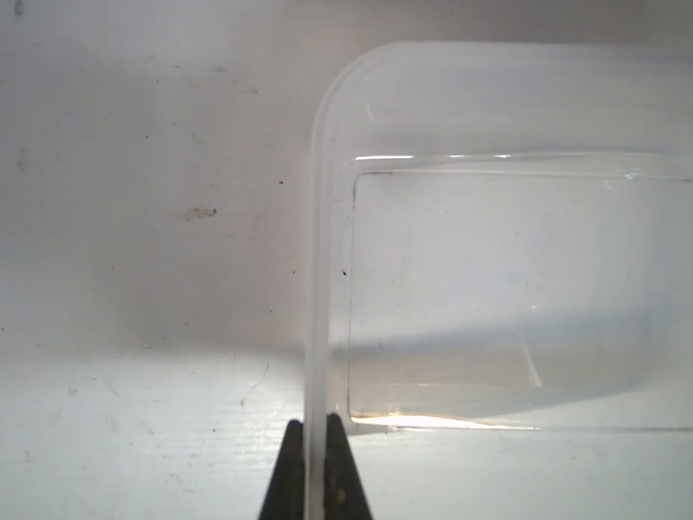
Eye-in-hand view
Tell me the distance from the viewpoint to the spot at pixel x=92, y=34. 0.108 metres
From where this photo was taken, how far away is the spot at pixel x=571, y=268? 0.153 metres
Find out if the lunch box located at x=522, y=290 is farther than 0.2 metres from the camera
(Y/N) N
Distance of the spot at pixel x=597, y=31 from the lens? 0.159 metres
